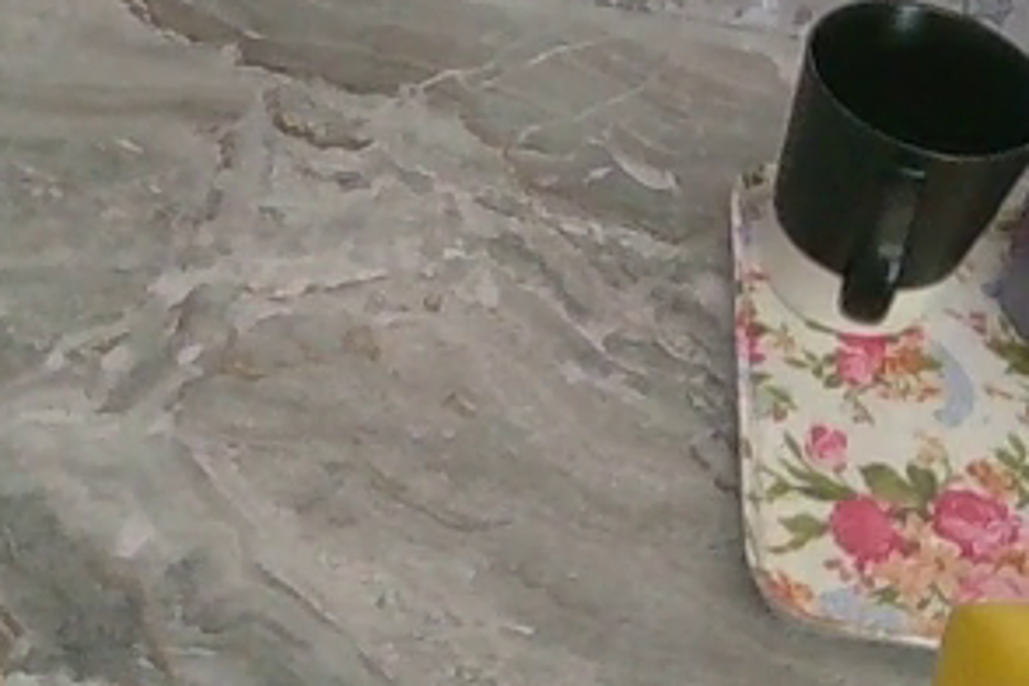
**Should a person facing the camera turn right to look at the black mug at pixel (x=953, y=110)?**
No.

**Which way, right or left, should you tell someone standing in front of the camera and facing it to turn so the black mug is straight ahead?**
Left.

